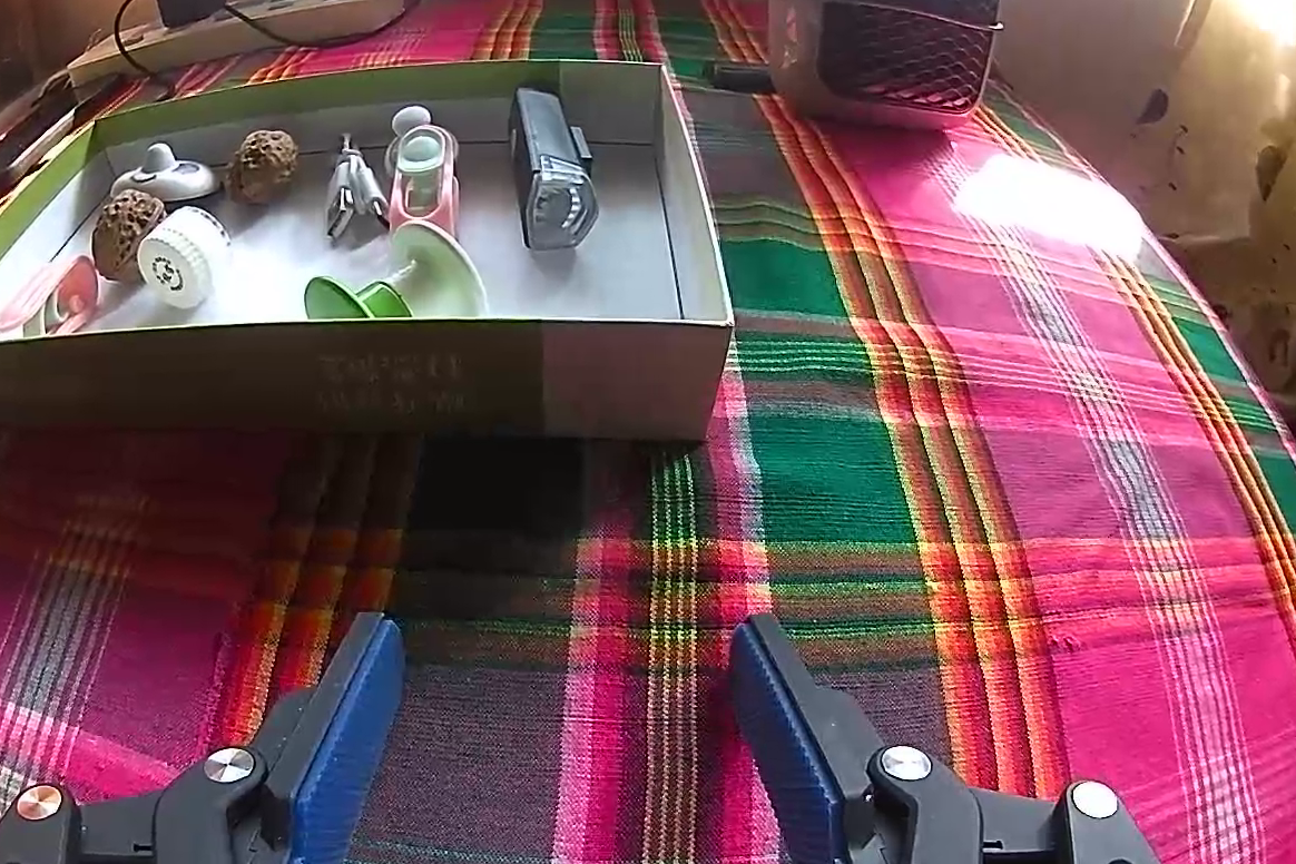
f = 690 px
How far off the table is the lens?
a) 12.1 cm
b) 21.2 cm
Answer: a
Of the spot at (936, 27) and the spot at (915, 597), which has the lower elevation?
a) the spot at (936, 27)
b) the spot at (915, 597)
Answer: b
